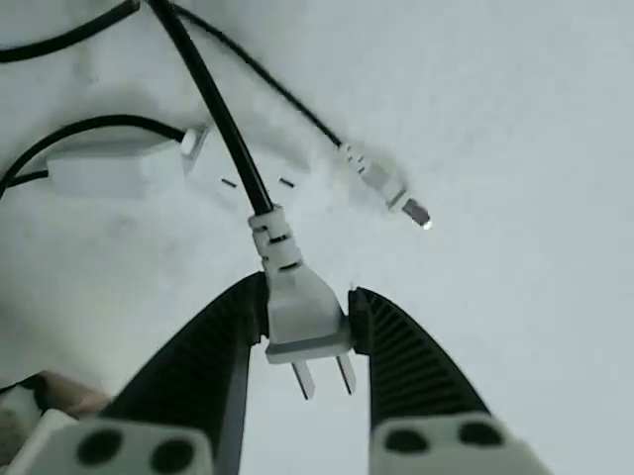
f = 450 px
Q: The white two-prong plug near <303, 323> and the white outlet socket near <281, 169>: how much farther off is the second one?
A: 7.2 cm
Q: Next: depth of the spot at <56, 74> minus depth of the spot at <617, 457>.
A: -11.1 cm
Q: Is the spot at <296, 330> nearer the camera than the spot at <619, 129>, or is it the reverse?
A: the spot at <296, 330>
